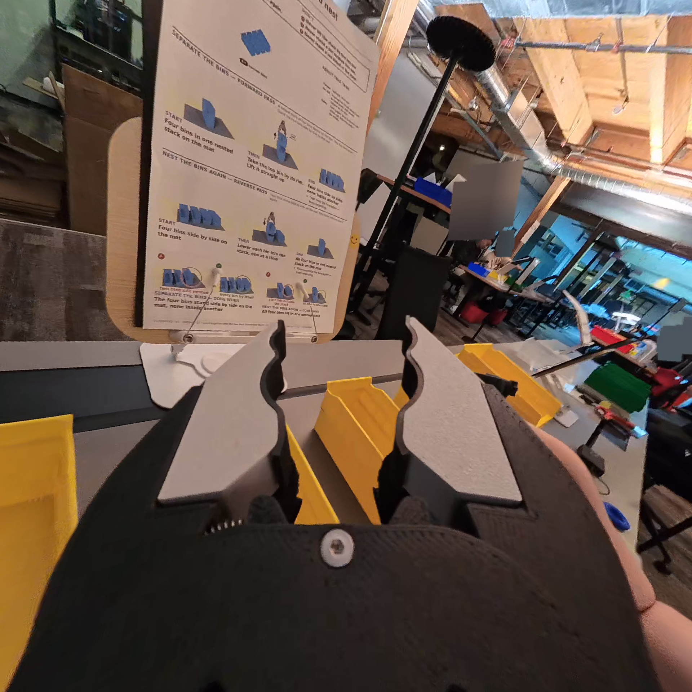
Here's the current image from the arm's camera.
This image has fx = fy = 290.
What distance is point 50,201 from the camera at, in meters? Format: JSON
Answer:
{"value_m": 2.002}
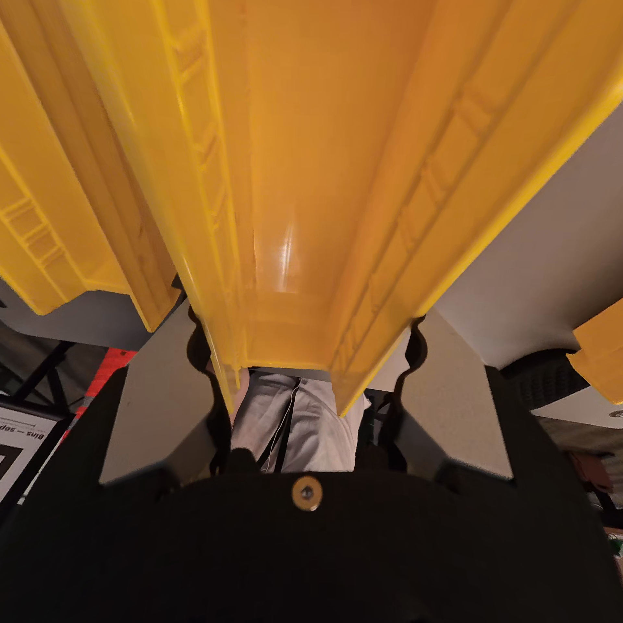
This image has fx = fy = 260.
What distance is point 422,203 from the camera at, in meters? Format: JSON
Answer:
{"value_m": 0.111}
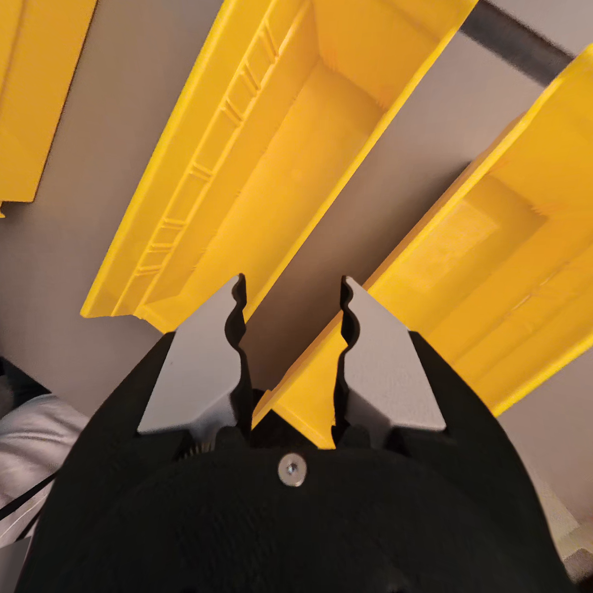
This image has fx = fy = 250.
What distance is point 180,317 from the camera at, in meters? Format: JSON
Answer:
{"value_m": 0.249}
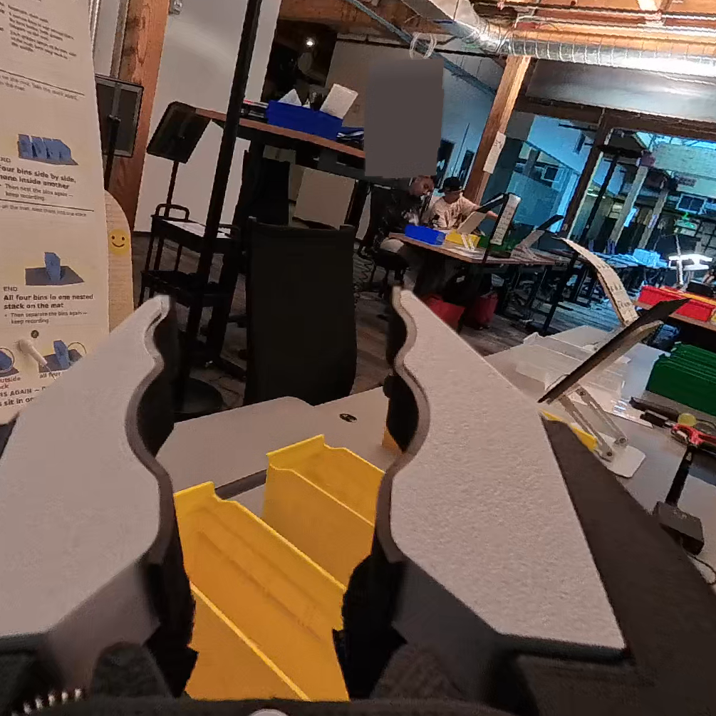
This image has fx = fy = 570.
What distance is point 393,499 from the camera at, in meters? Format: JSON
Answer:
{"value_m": 0.080}
